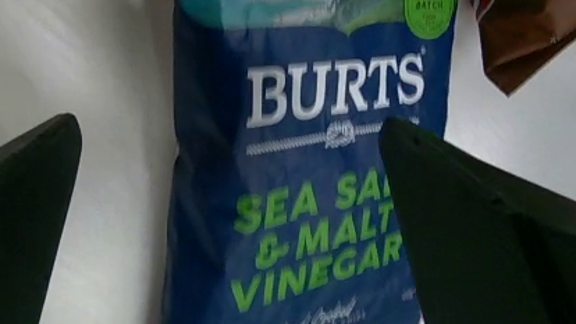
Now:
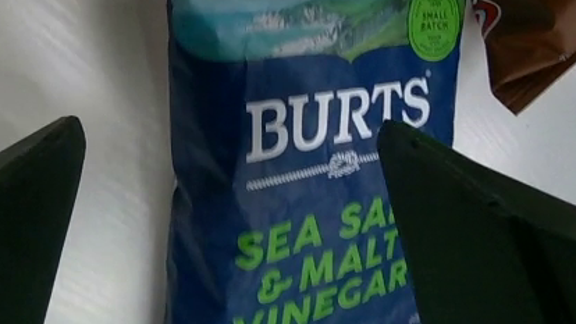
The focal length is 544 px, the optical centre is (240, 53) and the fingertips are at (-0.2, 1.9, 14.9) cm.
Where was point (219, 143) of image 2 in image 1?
[221, 108]
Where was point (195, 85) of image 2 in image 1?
[199, 52]
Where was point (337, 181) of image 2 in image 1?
[333, 151]
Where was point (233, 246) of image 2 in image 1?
[232, 210]
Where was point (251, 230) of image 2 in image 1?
[249, 193]
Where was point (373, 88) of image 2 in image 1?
[369, 61]
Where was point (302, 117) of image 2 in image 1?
[301, 86]
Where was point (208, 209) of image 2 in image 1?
[208, 172]
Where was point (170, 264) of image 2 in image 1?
[170, 230]
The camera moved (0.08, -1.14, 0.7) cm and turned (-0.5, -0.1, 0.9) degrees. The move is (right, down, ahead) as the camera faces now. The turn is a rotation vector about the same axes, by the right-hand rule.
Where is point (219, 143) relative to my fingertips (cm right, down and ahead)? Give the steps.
In image 1: (221, 108)
Lens distortion: small
With the camera's turn undone = (221, 108) rotated by (0.5, 0.1, -0.9) degrees = (223, 103)
Disparity in y = 103 - 143 = -40 px
Pixels from centre = 103 - 53 = 50 px
Depth = (focal length × move down - pixels from centre × move ahead) / disparity = (544 × (-1.14) - 50 × 0.7) / (-40) = (-620.16 - 35) / (-40) = -655.16 / (-40) = 16.4 cm
Right of the camera = (x - centre x) × depth / focal length = (219 - 240) × 16.4 / 544 = -0.6 cm
Down from the camera = (y - centre y) × depth / focal length = (143 - 53) × 16.4 / 544 = 2.7 cm
From the fingertips = (right, down, depth) - fingertips = (-0.6, 2.7, 16.4) - (-0.2, 1.9, 14.9) = (-0.4, 0.8, 1.5) cm
Would the fingertips close on that exact spot? maybe
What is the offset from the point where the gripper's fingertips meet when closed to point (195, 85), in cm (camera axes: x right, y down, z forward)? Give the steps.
In image 1: (199, 52)
Lens distortion: small
With the camera's turn undone = (199, 52) rotated by (0.5, 0.1, -0.9) degrees = (200, 48)
Disparity in y = 48 - 85 = -37 px
Pixels from centre = 48 - 53 = -5 px
Depth = (focal length × move down - pixels from centre × move ahead) / disparity = (544 × (-1.14) - (-5) × 0.7) / (-37) = (-620.16 - (-3.5)) / (-37) = -616.66 / (-37) = 16.7 cm
Right of the camera = (x - centre x) × depth / focal length = (195 - 240) × 16.7 / 544 = -1.4 cm
Down from the camera = (y - centre y) × depth / focal length = (85 - 53) × 16.7 / 544 = 1.0 cm
From the fingertips = (right, down, depth) - fingertips = (-1.4, 1.0, 16.7) - (-0.2, 1.9, 14.9) = (-1.2, -0.9, 1.8) cm
Would the fingertips close on that exact spot? no
